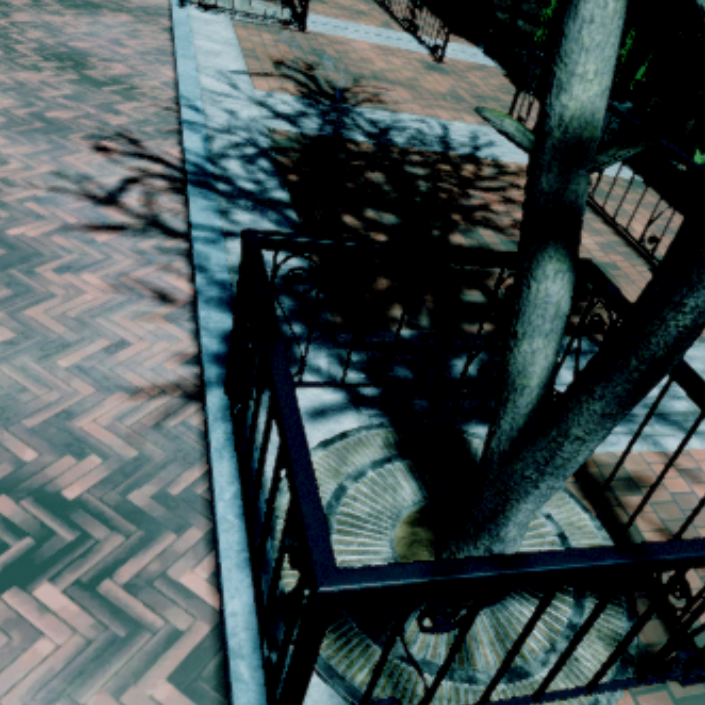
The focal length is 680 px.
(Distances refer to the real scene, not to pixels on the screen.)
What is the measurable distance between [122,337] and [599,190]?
6335mm

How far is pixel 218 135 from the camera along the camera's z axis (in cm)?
706

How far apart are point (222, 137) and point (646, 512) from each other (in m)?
5.37

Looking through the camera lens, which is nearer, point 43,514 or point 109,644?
point 109,644

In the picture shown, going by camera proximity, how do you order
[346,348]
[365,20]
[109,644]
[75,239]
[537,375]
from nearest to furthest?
[537,375], [109,644], [346,348], [75,239], [365,20]

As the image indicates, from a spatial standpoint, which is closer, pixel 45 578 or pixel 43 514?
pixel 45 578

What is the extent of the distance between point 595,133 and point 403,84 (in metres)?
8.76

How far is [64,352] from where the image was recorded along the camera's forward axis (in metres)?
4.18

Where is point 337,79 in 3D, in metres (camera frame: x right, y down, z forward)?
(-0.18, -3.88, 9.75)

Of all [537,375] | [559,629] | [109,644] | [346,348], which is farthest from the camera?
[346,348]

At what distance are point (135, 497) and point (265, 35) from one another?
9.39 metres

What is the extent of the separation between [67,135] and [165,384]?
3726mm

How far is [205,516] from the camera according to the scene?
11.2 ft

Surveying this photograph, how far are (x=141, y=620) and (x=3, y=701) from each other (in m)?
0.55

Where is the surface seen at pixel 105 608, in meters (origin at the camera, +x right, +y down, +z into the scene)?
(-1.04, 1.08, 2.94)

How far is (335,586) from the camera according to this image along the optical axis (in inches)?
72.8

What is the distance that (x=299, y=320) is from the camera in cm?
469

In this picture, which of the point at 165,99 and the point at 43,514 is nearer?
the point at 43,514

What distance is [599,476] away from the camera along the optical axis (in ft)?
13.3

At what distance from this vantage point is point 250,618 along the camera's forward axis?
285 cm

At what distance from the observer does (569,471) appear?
2.64 metres

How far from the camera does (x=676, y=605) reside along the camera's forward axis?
3375 millimetres

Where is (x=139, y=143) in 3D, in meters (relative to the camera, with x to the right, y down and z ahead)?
(-2.07, -2.05, 6.83)
